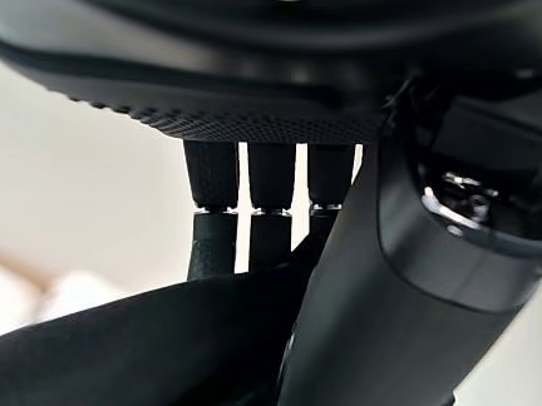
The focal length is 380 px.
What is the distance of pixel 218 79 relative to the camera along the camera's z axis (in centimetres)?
6.0

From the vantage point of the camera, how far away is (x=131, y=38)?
0.181 ft

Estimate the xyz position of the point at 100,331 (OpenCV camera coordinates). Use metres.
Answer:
(-0.038, 0.029, 0.090)

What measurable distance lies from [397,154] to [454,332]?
0.03 meters

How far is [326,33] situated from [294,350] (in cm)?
6.4

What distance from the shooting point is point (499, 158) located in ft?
0.19

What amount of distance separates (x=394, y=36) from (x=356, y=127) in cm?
3.2

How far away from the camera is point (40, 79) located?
6.6 cm

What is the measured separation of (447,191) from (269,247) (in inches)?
3.76

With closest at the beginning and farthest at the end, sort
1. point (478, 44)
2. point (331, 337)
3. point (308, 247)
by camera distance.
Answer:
1. point (478, 44)
2. point (331, 337)
3. point (308, 247)

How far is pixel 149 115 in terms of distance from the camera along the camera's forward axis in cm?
7.8

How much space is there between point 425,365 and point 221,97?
2.31 inches

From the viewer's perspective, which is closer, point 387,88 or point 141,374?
point 387,88

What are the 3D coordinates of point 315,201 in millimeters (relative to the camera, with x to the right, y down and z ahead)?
(17, -1, 145)

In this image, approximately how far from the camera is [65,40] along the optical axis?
0.06 metres

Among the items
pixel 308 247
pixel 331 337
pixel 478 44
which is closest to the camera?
pixel 478 44

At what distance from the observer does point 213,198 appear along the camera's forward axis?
0.473 feet

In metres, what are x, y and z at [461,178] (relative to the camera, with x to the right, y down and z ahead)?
(0.031, -0.004, 0.059)

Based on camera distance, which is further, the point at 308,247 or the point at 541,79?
the point at 308,247

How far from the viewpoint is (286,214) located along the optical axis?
152 millimetres

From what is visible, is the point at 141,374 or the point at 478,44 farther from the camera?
the point at 141,374

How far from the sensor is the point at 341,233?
0.07 metres

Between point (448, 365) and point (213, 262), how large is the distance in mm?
93
